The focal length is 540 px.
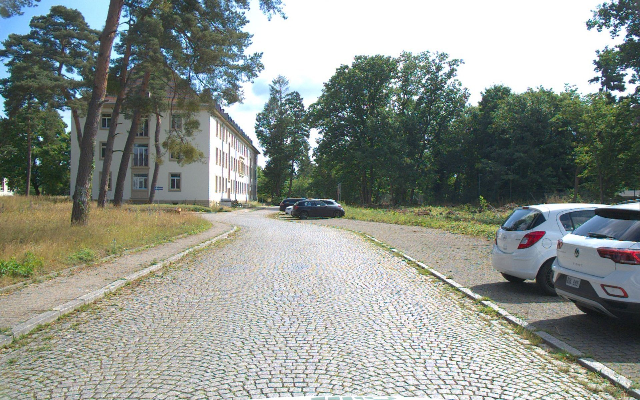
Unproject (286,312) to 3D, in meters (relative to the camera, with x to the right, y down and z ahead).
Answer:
(-0.54, 1.54, 7.51)

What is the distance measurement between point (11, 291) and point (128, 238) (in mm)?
7478

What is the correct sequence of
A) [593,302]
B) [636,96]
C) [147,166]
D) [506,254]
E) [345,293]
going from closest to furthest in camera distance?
[593,302] → [345,293] → [506,254] → [636,96] → [147,166]

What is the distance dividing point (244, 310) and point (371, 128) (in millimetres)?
71590

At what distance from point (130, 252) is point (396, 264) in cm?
698

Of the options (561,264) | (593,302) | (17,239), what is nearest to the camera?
(593,302)

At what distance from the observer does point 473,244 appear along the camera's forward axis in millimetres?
19230

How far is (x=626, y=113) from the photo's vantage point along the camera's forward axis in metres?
60.9

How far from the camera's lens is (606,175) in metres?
56.4

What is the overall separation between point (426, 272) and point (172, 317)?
6.57 metres

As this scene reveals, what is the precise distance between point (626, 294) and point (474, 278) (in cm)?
522

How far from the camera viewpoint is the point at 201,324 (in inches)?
267

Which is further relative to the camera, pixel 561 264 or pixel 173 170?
pixel 173 170

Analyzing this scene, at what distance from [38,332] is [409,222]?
2860cm

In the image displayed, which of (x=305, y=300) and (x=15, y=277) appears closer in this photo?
(x=305, y=300)

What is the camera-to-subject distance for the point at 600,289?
6.24 m

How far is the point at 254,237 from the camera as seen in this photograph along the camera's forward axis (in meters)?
21.8

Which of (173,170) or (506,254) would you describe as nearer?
(506,254)

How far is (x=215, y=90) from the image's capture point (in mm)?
34811

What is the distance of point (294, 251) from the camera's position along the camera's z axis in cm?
1600

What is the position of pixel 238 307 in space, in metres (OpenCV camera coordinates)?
(-1.25, 1.52, 7.73)

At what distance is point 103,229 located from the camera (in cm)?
1752

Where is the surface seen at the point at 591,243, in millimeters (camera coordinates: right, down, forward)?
(3271, 545, 6617)
